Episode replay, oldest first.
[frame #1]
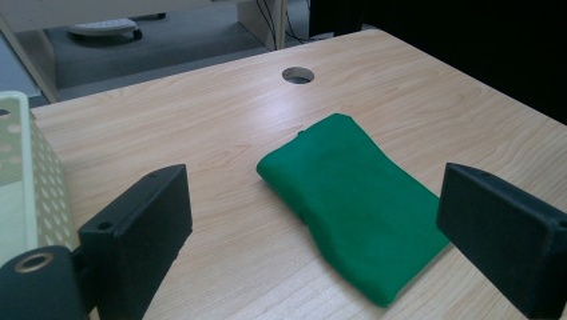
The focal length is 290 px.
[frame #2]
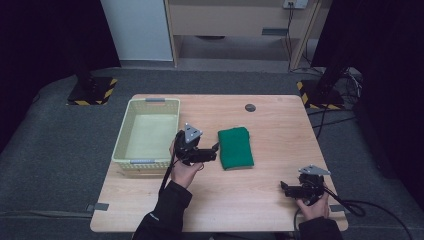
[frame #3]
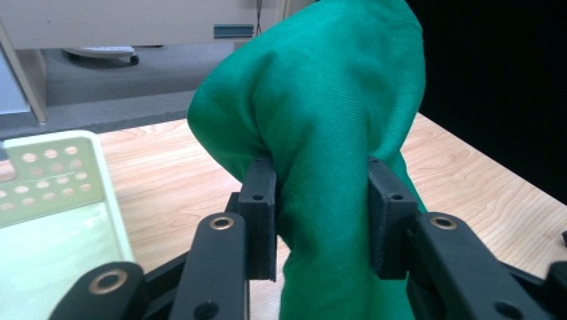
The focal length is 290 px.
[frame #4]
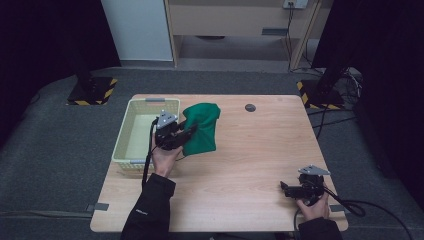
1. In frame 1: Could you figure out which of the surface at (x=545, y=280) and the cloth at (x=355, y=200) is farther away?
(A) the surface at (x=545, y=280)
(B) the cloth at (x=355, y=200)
B
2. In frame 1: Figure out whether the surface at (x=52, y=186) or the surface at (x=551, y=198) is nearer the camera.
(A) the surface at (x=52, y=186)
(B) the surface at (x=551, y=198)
A
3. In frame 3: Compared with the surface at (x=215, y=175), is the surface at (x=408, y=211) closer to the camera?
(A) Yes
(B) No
A
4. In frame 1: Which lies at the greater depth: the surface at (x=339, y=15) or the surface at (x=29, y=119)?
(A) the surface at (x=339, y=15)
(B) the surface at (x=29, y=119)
A
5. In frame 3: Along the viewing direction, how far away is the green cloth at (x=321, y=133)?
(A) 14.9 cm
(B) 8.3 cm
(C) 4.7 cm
B
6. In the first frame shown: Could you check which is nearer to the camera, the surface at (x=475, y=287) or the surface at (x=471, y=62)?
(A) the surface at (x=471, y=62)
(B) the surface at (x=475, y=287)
B
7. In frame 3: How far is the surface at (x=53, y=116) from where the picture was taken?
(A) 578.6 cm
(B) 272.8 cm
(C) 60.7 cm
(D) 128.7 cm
D
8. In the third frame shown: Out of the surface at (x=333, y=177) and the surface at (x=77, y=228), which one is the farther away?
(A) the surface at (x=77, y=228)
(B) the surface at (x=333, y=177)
A
